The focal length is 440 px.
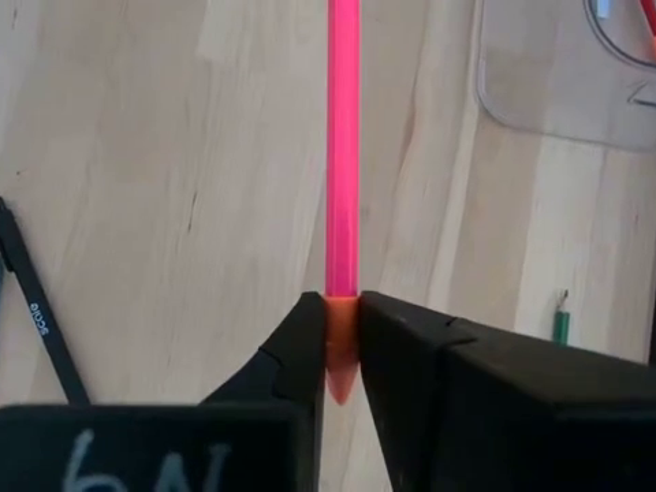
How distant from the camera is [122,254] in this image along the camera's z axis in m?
0.249

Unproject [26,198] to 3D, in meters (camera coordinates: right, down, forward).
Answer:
(-0.174, -0.027, 0.240)

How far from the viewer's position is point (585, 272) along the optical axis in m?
0.312

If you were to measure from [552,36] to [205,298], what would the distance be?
296mm

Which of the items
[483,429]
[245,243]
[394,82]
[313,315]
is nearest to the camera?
[483,429]

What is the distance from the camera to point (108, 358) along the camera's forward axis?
0.243 meters

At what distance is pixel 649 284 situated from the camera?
1.055ft

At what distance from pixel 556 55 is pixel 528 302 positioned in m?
0.173

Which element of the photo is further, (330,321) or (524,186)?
(524,186)

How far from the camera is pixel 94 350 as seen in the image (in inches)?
9.51

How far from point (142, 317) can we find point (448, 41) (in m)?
0.266

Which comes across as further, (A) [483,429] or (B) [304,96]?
(B) [304,96]

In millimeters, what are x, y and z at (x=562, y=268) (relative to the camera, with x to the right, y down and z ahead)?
(155, 15, 309)

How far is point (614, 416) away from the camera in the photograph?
0.037m

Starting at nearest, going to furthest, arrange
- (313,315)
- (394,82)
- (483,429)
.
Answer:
(483,429)
(313,315)
(394,82)

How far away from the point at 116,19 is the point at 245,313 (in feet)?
0.643

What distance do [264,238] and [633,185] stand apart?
0.849 feet

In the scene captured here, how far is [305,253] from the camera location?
273 millimetres

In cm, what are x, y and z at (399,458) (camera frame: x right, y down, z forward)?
(1.2, 3.6, 7.6)

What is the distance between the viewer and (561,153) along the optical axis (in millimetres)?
316

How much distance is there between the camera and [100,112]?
253 mm

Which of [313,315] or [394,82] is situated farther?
[394,82]

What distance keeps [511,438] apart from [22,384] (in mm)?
271
